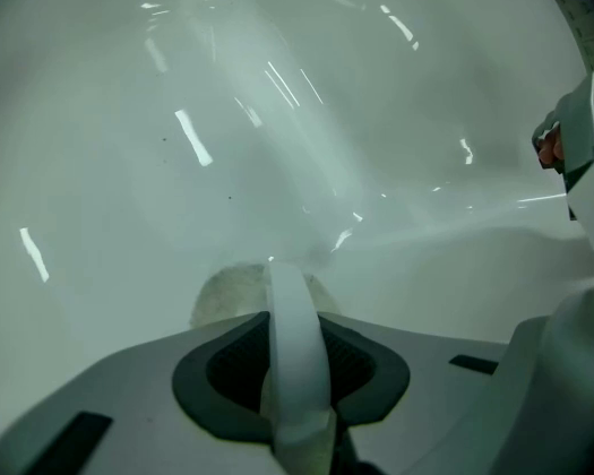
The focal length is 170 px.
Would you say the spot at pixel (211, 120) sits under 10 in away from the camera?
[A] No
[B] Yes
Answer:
[B] Yes
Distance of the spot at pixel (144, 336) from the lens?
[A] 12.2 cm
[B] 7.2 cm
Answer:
[A] 12.2 cm
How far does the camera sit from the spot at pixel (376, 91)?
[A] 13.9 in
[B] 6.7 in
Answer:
[B] 6.7 in
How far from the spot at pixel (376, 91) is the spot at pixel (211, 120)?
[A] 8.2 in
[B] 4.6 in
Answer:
[A] 8.2 in
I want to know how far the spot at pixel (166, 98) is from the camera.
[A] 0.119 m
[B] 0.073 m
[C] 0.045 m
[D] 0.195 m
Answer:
[A] 0.119 m
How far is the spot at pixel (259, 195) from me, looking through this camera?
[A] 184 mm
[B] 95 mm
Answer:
[A] 184 mm
